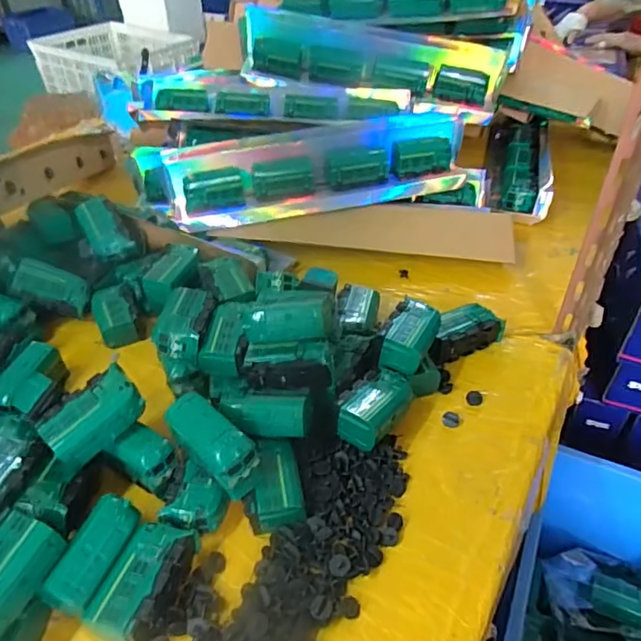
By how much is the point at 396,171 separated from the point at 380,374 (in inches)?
16.37

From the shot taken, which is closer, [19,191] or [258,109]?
[19,191]

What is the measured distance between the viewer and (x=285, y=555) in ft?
1.489

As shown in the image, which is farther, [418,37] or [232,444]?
[418,37]

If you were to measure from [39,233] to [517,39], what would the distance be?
0.938 m

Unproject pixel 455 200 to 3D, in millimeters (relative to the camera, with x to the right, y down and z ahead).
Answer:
(222, -197, 869)

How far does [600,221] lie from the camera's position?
576mm

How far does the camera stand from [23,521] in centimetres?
40.8

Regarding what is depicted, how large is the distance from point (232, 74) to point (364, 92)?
27.6cm

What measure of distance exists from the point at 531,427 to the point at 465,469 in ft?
0.315

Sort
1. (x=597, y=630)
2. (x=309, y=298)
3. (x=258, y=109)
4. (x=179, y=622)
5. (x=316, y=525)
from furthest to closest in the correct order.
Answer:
1. (x=258, y=109)
2. (x=597, y=630)
3. (x=309, y=298)
4. (x=316, y=525)
5. (x=179, y=622)

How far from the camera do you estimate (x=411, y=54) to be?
37.98 inches

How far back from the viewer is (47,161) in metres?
0.846

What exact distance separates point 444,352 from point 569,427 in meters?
0.364

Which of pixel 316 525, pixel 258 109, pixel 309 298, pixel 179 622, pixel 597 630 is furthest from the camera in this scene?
pixel 258 109

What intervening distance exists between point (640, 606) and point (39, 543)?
76.4cm

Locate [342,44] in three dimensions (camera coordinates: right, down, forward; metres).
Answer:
(0.040, -0.512, 0.983)

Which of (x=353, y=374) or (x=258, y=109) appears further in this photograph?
(x=258, y=109)

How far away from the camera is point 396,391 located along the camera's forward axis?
54.9 cm

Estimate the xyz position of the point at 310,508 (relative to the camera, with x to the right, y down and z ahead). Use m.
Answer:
(-0.009, 0.176, 0.489)

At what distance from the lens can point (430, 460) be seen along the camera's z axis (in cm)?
54.0

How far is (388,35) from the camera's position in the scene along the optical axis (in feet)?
3.194

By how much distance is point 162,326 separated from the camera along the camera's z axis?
0.569 m
